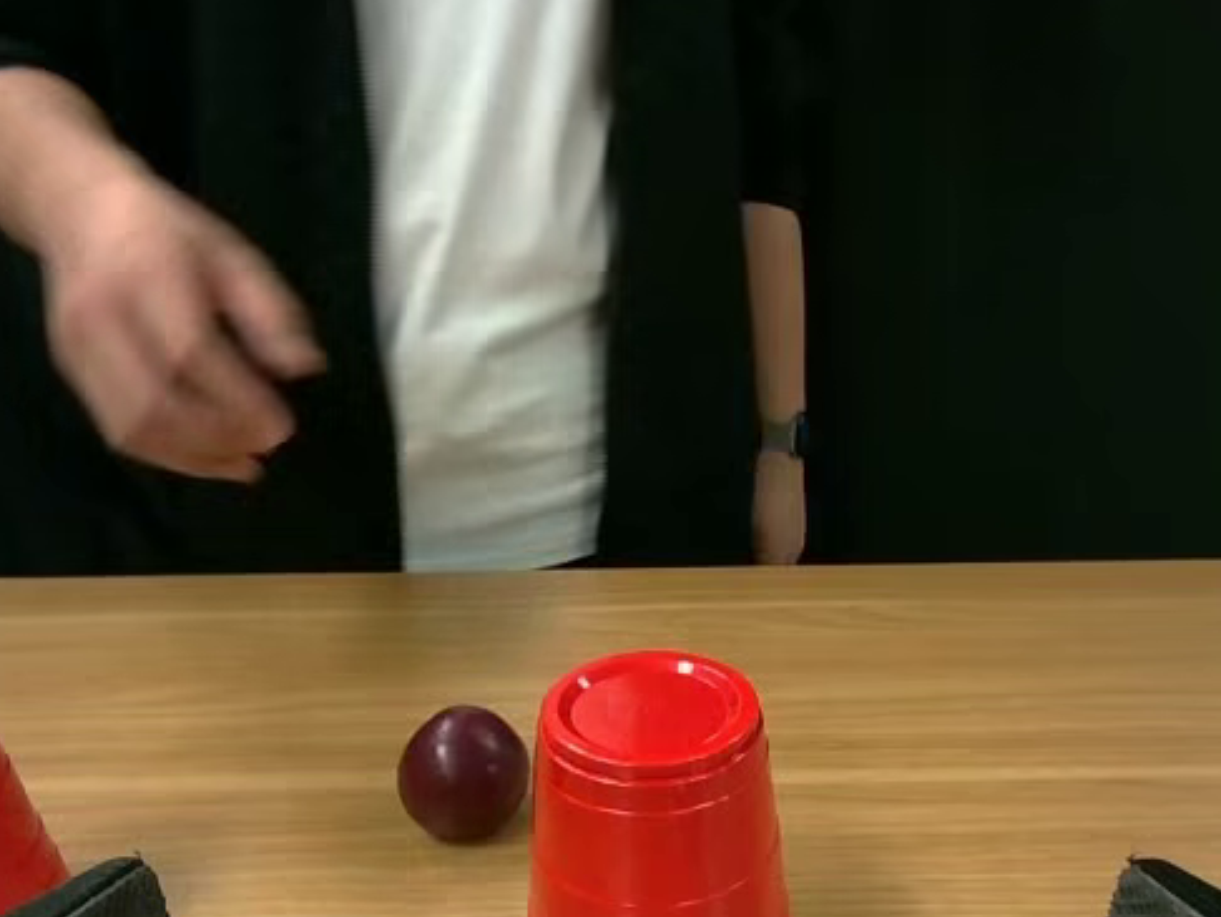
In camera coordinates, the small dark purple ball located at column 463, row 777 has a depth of 37.4 centimeters.
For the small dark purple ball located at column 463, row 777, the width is 5.2 centimeters.
